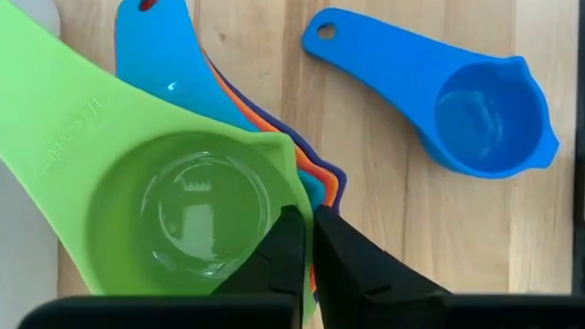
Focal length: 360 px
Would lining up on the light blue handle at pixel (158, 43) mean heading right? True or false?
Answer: False.
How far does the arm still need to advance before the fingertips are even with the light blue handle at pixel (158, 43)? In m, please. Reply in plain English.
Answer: The approach depth from the fingertips to the light blue handle at pixel (158, 43) is about 0.036 m.
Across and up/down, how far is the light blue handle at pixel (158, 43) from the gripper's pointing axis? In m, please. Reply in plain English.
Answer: To line the gripper up with the light blue handle at pixel (158, 43) in its own frame, it should move 0.052 m left and 0.054 m up.
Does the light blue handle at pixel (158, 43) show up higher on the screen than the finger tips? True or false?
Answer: True.
